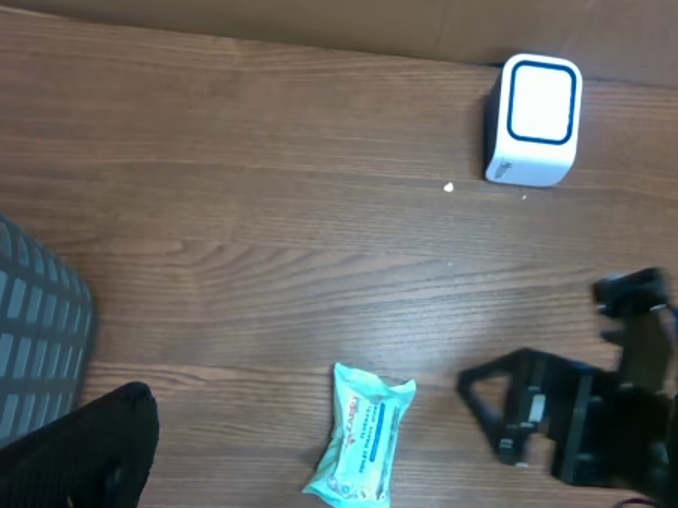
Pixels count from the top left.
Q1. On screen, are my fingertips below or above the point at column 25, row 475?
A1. The fingertips appear above the point at column 25, row 475 in the image.

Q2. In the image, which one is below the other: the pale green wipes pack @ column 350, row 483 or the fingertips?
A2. In the image, the pale green wipes pack @ column 350, row 483 is below the fingertips.

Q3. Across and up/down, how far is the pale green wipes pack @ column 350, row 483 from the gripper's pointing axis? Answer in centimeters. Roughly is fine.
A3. The alignment correction needed for the pale green wipes pack @ column 350, row 483 in the tool frame is 5 centimeters to the left and 30 centimeters down.

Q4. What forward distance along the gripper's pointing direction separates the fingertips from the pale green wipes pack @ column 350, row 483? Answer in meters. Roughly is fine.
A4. The pale green wipes pack @ column 350, row 483 is 0.21 meters ahead.

